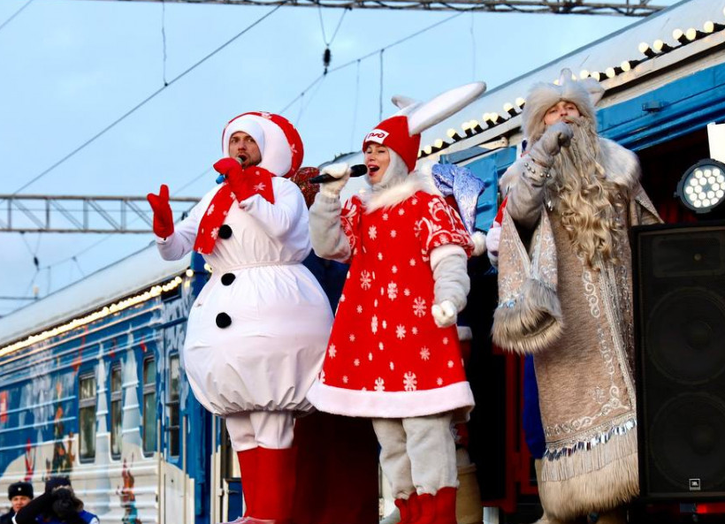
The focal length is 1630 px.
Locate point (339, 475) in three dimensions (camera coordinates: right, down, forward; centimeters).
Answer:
(-10, 95, 719)

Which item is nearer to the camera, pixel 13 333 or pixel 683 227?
pixel 683 227

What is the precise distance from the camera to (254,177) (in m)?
6.49

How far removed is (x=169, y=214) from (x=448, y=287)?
125cm

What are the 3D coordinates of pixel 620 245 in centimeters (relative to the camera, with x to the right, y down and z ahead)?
(92, -6, 580)

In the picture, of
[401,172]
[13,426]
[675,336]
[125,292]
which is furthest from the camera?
[13,426]

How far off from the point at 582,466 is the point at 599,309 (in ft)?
1.82

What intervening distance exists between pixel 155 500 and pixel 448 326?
21.4ft

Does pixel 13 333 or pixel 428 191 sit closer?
pixel 428 191

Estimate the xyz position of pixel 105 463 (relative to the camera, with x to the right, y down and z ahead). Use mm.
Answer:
(-2103, 1652, 13388)

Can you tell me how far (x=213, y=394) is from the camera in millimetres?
6434

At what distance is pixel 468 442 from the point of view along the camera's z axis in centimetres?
696

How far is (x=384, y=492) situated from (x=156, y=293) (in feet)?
15.0

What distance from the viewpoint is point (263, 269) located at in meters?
6.53

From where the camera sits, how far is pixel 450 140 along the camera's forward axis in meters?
7.70

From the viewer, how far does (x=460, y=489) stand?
6.82 meters

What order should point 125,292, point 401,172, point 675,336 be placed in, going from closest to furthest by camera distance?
point 675,336 < point 401,172 < point 125,292

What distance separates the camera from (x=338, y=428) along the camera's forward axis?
23.6 feet

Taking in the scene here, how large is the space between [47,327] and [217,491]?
17.8ft

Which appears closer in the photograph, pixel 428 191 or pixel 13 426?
pixel 428 191

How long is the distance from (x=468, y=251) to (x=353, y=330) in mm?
533

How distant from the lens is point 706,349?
17.2ft

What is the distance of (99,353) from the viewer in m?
13.6
